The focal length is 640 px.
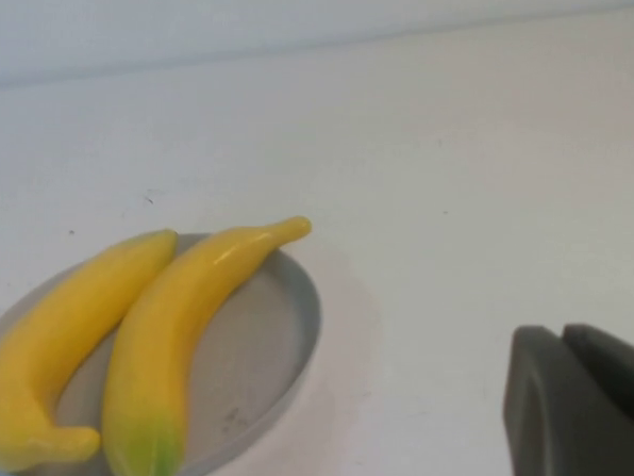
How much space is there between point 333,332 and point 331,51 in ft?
1.533

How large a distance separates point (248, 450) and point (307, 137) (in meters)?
0.328

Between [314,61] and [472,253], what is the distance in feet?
1.266

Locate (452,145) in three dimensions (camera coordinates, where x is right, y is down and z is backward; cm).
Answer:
(11.3, -7.7, -53.9)

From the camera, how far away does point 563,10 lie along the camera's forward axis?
778 millimetres

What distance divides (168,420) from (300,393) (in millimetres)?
74

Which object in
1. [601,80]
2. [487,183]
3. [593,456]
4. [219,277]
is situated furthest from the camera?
[601,80]

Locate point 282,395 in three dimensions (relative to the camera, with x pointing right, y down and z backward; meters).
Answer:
(-0.018, 0.080, -0.323)

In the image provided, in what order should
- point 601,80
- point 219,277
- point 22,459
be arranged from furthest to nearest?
point 601,80, point 219,277, point 22,459

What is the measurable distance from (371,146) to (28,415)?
35.2 centimetres

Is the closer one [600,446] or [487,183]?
[600,446]

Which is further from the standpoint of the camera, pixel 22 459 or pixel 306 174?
pixel 306 174

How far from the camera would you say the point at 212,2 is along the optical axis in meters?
0.713

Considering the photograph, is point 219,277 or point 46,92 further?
point 46,92

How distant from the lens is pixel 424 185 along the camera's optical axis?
49.0 centimetres

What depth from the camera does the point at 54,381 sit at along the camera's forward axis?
331mm

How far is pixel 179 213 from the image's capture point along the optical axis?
1.583 feet

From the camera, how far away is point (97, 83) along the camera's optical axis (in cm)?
71.2

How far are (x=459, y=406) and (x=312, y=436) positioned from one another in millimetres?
74

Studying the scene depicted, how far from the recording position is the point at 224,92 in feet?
2.191

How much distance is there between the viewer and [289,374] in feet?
1.094

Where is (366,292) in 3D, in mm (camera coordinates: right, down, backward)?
(30, 33, -391)

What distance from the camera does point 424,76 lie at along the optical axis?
666mm
